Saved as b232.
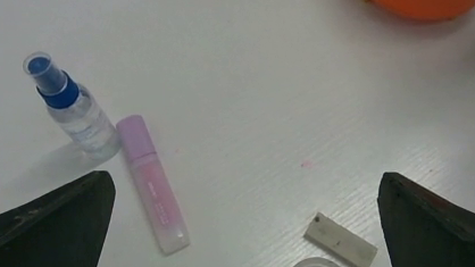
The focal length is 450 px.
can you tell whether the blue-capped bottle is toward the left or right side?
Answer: left
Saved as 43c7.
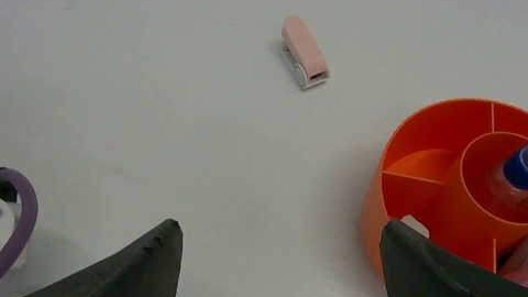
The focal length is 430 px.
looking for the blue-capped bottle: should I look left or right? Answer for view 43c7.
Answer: right
